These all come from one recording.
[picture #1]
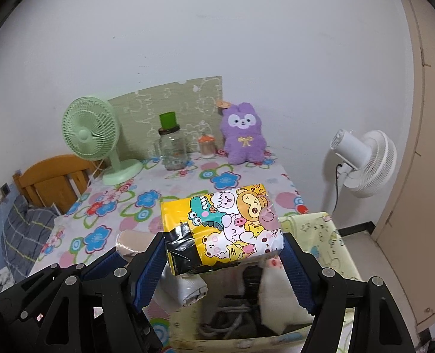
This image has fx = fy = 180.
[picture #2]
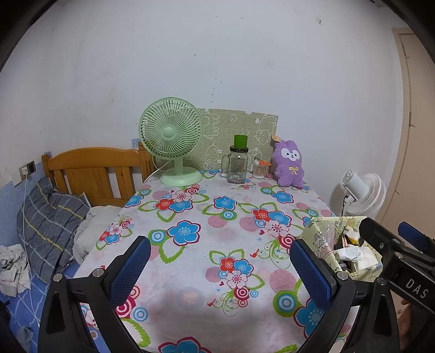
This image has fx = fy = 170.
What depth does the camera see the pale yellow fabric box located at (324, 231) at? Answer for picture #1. About 8.3 inches.
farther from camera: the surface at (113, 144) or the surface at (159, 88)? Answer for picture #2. The surface at (113, 144).
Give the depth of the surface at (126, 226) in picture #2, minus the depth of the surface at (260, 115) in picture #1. -10.3 inches.
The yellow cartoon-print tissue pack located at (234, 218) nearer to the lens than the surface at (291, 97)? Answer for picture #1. Yes.
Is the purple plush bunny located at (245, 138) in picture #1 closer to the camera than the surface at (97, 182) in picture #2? Yes.
